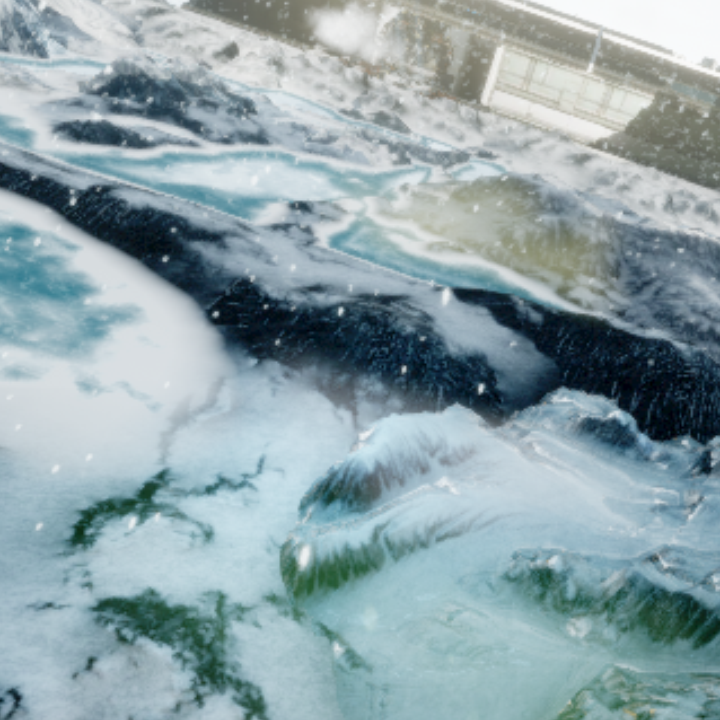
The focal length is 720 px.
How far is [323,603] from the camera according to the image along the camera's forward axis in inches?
252

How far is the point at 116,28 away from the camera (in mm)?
26563

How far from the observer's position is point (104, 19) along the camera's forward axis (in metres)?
26.9

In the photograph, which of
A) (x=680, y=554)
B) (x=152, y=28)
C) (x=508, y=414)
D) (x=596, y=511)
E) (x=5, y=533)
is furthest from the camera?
(x=152, y=28)

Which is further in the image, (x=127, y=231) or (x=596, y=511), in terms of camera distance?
(x=127, y=231)

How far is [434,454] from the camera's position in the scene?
785cm

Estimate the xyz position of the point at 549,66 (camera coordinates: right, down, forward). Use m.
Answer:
(8.39, -12.92, 30.28)

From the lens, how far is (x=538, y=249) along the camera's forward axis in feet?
53.9

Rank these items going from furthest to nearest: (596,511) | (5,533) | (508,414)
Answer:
(508,414), (596,511), (5,533)

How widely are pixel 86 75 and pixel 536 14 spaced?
2083cm

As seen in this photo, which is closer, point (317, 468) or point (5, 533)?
point (5, 533)

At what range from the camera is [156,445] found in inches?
321

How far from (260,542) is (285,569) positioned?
47cm

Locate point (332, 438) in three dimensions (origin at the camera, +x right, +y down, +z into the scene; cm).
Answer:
(-26, 92, 875)

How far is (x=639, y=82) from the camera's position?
3000 centimetres

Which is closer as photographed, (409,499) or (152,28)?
(409,499)

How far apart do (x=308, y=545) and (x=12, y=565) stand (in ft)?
7.43

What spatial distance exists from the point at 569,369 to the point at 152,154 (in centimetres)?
1096

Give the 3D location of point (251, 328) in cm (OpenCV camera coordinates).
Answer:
(-145, -47, 1051)

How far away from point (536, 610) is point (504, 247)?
11750 mm

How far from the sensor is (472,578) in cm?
646

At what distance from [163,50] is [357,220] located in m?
15.2

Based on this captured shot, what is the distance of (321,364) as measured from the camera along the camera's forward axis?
388 inches
